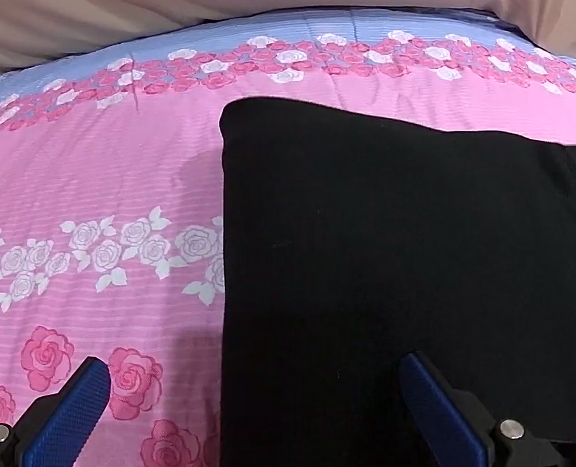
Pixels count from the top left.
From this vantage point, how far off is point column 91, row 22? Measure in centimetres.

41.3

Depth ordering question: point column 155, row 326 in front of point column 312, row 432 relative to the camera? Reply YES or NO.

NO

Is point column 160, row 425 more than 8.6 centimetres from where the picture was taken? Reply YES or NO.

YES

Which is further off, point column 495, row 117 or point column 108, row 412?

point column 495, row 117

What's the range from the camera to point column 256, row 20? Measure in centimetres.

46.0

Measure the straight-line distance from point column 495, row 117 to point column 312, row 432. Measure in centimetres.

35.1

